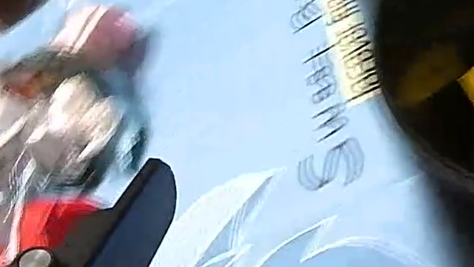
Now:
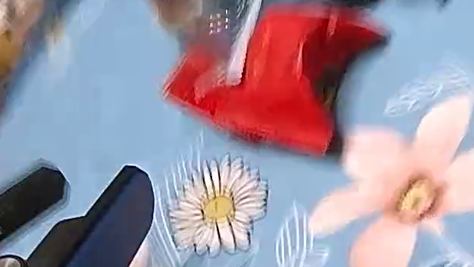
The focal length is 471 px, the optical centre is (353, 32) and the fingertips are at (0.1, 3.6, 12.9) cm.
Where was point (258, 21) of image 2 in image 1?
[22, 212]
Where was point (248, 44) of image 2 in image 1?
[18, 231]
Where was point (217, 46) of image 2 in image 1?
[5, 233]
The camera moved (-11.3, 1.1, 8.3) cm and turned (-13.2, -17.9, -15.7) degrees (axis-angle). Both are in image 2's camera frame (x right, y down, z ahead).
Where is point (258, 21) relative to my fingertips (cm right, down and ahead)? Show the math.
Match in image 1: (22, 212)
Lens distortion: too large to triangulate
Depth by eye ≈ 26.1 cm
Right of the camera = (x - centre x) · depth / focal length = (258 - 353) · 26.1 / 471 = -5.3 cm
Down from the camera = (y - centre y) · depth / focal length = (21 - 32) · 26.1 / 471 = -0.6 cm
Offset = (right, down, depth) - fingertips = (-5.3, -0.6, 26.1) - (0.1, 3.6, 12.9) = (-5.4, -4.2, 13.2) cm
Is that point where the fingertips would close? no
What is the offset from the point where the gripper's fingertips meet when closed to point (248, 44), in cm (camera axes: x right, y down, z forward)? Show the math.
Match in image 1: (18, 231)
Lens distortion: too large to triangulate
Depth by eye ≈ 25.1 cm
Right of the camera = (x - centre x) · depth / focal length = (248 - 353) · 25.1 / 471 = -5.6 cm
Down from the camera = (y - centre y) · depth / focal length = (44 - 32) · 25.1 / 471 = 0.6 cm
Offset = (right, down, depth) - fingertips = (-5.6, 0.6, 25.1) - (0.1, 3.6, 12.9) = (-5.7, -3.0, 12.2) cm
Is that point where the fingertips would close? no
